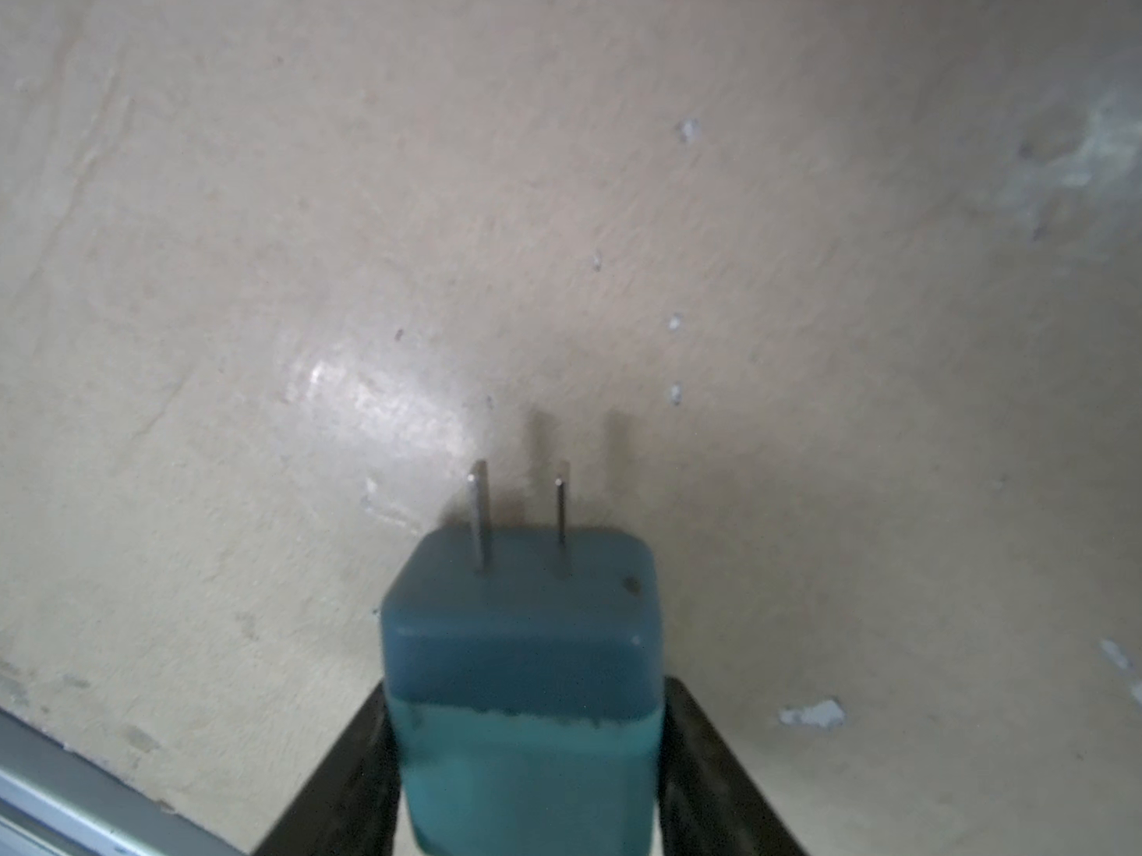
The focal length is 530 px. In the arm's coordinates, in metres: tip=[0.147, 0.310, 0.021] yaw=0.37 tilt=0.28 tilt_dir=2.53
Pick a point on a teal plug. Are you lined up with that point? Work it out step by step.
Teal plug: at (521, 613)
Where the gripper would land: (525, 718)
Gap right in the picture ≈ 0.002 m
Gap up in the picture ≈ 0.029 m
Picture right, in the arm's axes = (cos(yaw), sin(yaw)) = (cos(0.37), sin(0.37)) = (0.932, 0.362)
Picture up, in the arm's axes = (-sin(yaw), cos(yaw)) = (-0.362, 0.932)
Move = gap right × picture right + gap up × picture up = 0.002 × (0.932, 0.362) + 0.029 × (-0.362, 0.932) = (-0.009, 0.028) m
Goal = tip + move = (0.147, 0.310) + (-0.009, 0.028) = (0.138, 0.338) m
Length of the move = √((-0.009)² + 0.028²) = 0.029 m
Lined up (within 0.02 m)? 0.029 ≥ 0.02, so no
